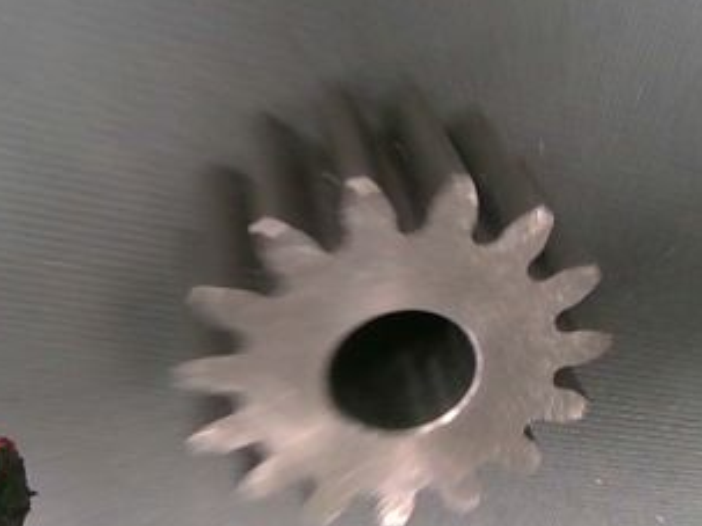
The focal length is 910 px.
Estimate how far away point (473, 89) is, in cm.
9.6
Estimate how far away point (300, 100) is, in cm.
9.4
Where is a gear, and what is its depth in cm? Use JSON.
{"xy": [385, 256], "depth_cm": 7.7}
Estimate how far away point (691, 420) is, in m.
0.127
